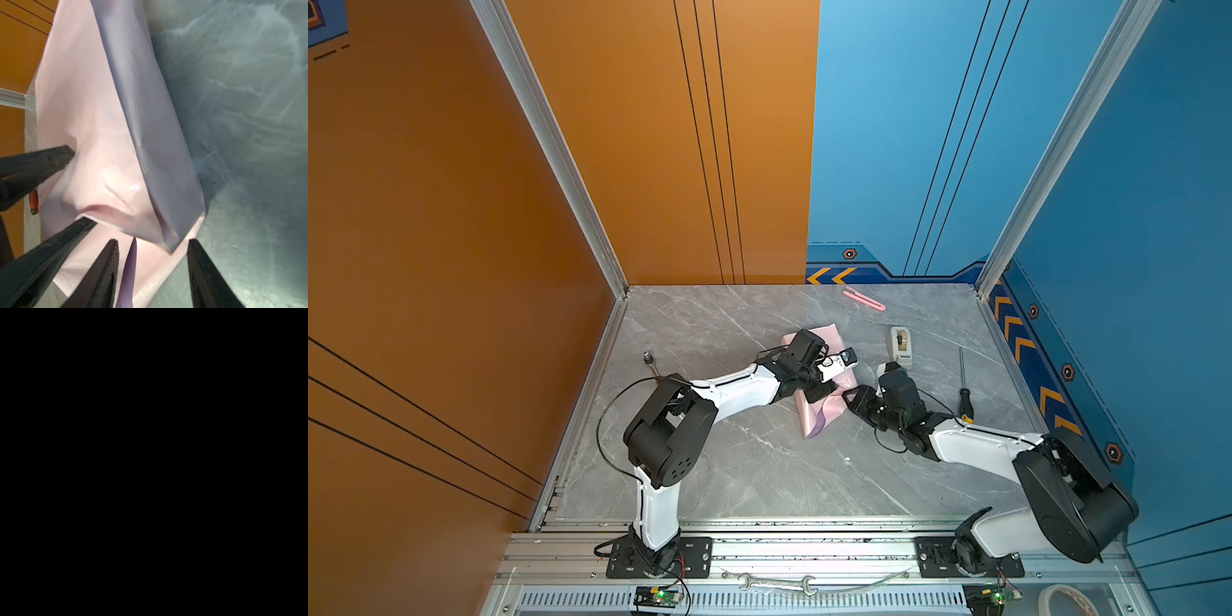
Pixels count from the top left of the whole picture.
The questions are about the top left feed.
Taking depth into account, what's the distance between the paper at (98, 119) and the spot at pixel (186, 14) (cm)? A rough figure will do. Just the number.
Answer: 13
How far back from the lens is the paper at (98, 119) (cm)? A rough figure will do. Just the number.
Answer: 10
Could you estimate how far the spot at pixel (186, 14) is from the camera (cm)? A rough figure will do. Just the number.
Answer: 15
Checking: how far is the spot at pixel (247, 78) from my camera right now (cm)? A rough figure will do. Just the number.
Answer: 12
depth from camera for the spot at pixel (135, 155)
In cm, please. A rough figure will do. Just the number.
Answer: 8
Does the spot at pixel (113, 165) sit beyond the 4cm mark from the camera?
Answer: Yes
